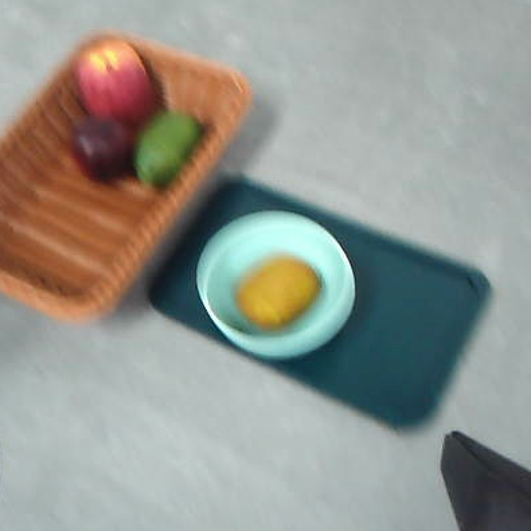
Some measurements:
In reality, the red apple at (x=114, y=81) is 0.066 metres wide.
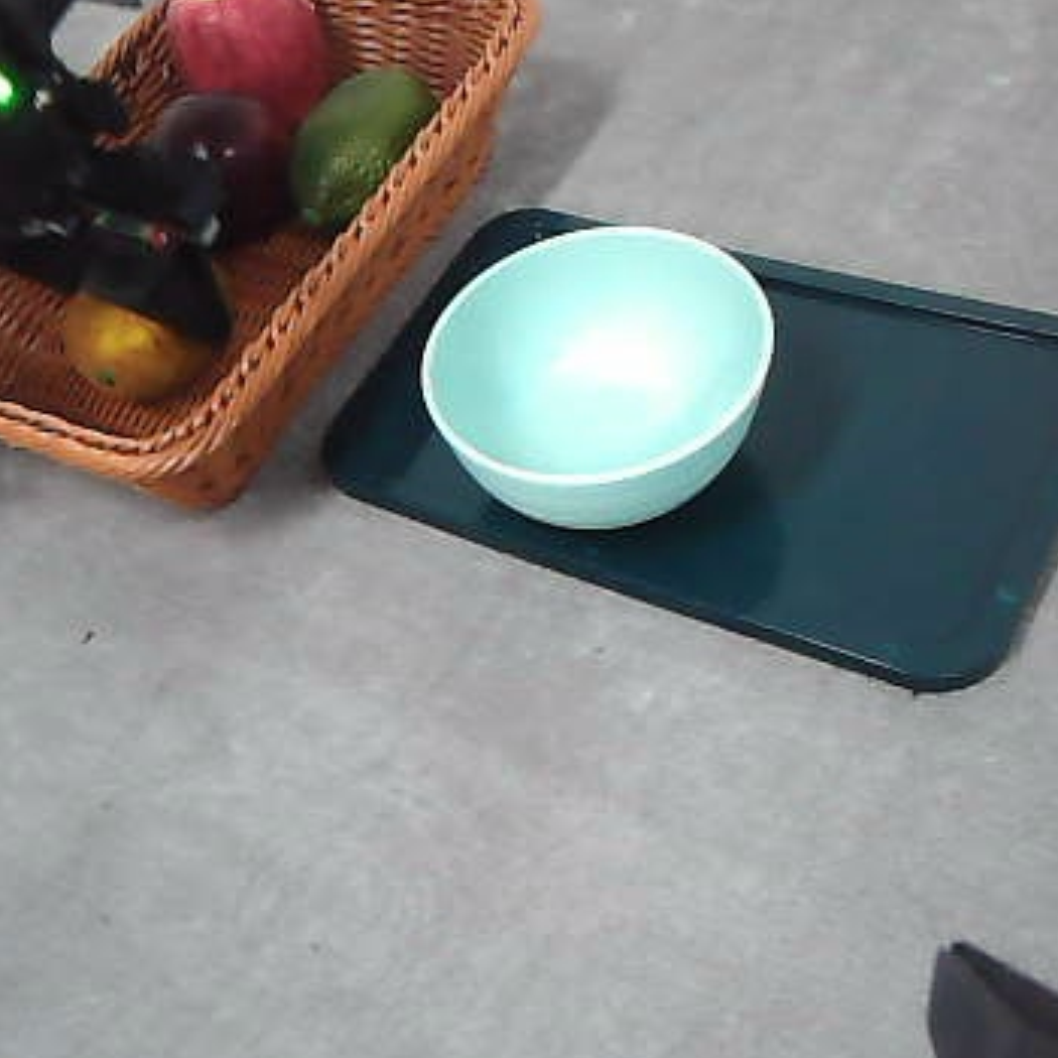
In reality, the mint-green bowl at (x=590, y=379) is 0.119 metres wide.
